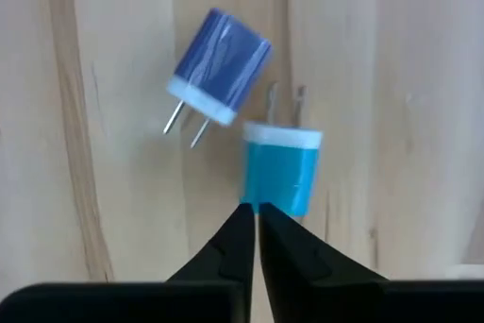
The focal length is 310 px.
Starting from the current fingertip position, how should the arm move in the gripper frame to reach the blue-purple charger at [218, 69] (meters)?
0.016 m left, 0.050 m up, 0.023 m forward
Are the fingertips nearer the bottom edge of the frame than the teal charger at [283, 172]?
yes
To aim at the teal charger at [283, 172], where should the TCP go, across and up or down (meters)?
0.009 m right, 0.012 m up
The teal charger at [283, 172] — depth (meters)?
0.120 m
